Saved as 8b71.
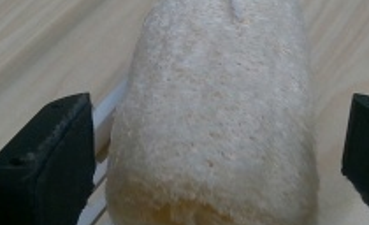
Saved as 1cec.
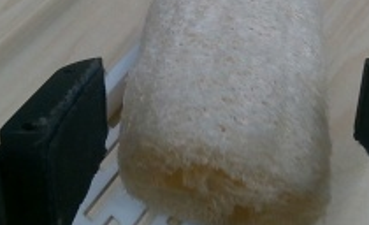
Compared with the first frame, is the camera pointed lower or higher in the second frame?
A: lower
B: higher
A
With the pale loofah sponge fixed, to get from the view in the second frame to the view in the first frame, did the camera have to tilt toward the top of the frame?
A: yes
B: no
A
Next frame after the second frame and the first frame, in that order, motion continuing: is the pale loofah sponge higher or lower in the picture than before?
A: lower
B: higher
A
